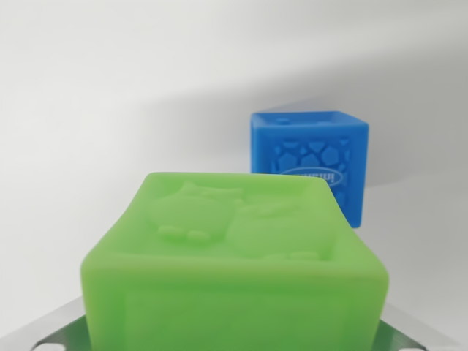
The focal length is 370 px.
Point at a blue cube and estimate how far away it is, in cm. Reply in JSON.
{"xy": [311, 144], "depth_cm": 17.4}
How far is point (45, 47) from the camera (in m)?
0.209
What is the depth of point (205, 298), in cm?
7.2
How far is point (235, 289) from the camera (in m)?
0.071
